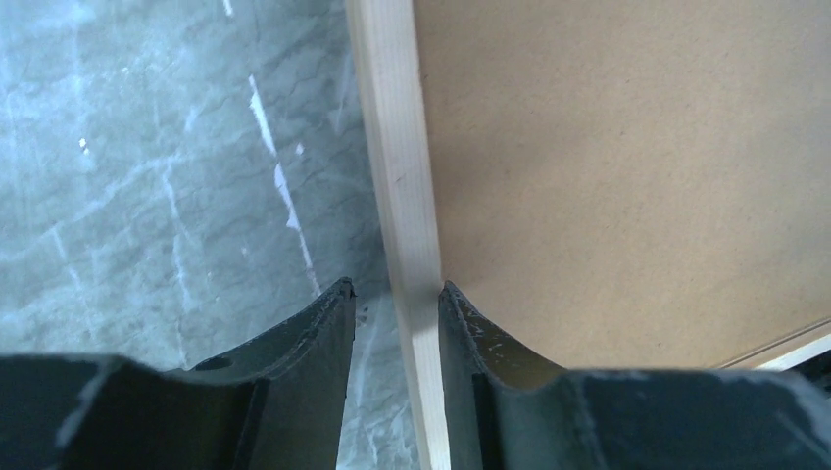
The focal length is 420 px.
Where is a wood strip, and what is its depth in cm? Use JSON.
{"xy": [382, 22], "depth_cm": 12.1}
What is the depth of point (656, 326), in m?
0.222
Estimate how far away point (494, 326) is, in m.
0.100
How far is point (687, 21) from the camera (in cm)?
16.2
